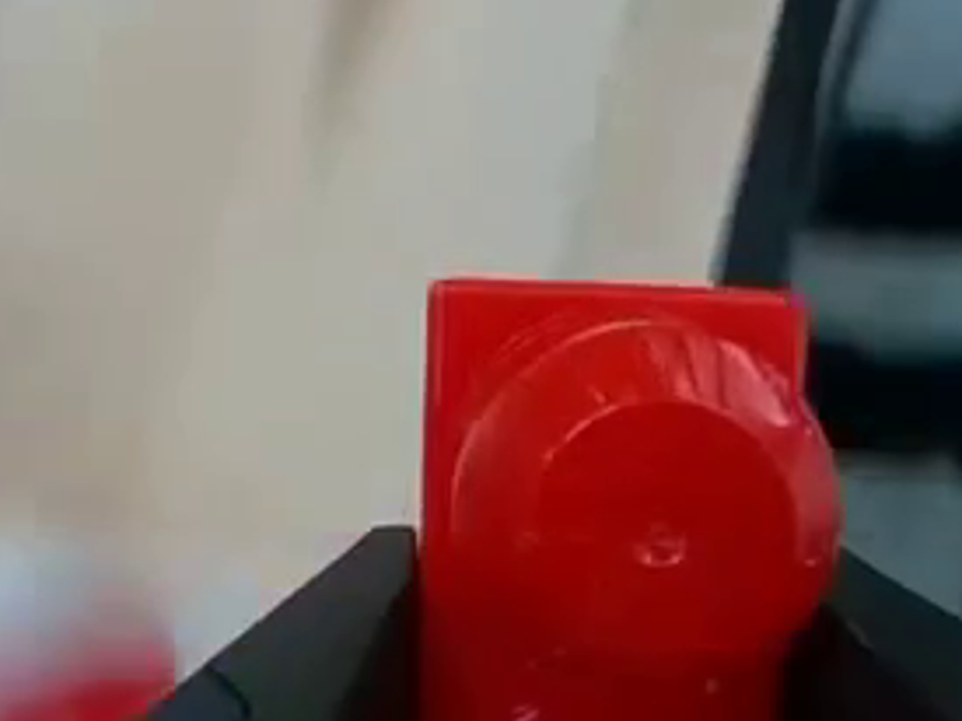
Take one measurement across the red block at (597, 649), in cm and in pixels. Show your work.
Actual span ~ 2.8 cm
Edge pixels: (422, 637), (785, 663)
Apparent span = sqrt((785 - 422)**2 + (663 - 637)**2) = 364 px
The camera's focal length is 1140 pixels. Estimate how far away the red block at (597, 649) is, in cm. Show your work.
Depth = focal length * actual span / apparent span = 1140 * 2.8 / 364 = 8.8 cm
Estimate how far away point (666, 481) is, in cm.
7.9
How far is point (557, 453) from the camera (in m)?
0.078
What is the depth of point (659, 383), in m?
0.079
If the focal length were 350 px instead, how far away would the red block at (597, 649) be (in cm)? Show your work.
Depth = focal length * actual span / apparent span = 350 * 2.8 / 364 = 2.7 cm
